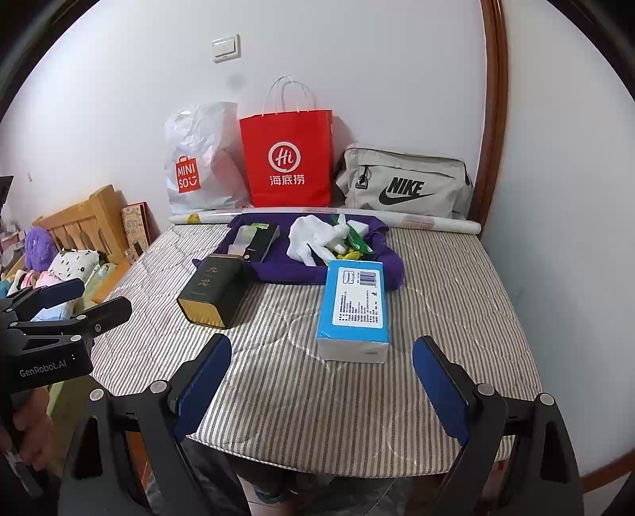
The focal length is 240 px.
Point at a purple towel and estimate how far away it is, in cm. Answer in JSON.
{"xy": [278, 267], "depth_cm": 42.6}
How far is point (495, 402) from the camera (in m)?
0.06
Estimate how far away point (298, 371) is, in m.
0.31
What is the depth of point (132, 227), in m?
0.82
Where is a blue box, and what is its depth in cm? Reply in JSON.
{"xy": [353, 312], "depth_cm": 31.3}
